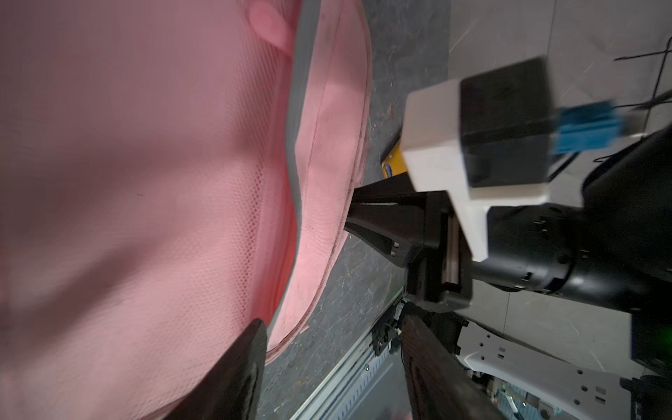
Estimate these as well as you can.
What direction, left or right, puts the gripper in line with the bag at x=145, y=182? left
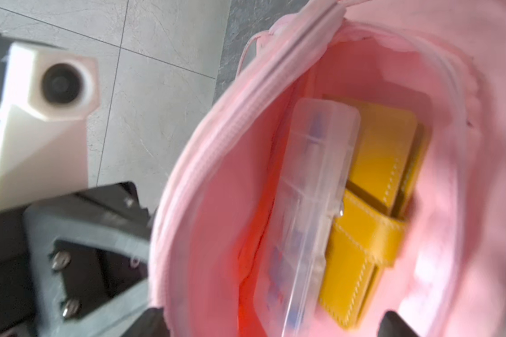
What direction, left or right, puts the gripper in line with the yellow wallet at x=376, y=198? right
